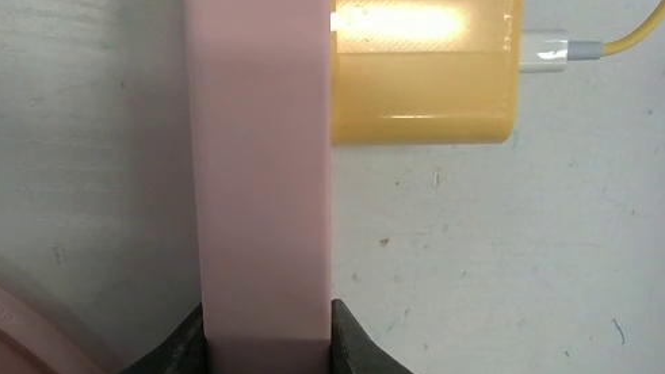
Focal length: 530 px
Input: Were the wrist camera rolled upside down about its lens axis, would the flat pink socket near x=256, y=94 show up to the left or right of the yellow plug near x=425, y=46?
Output: Right.
Input: If you numbered the flat pink socket near x=256, y=94 and the yellow plug near x=425, y=46 from left to right, which would get number 1: the yellow plug near x=425, y=46 or the flat pink socket near x=256, y=94?
Output: The flat pink socket.
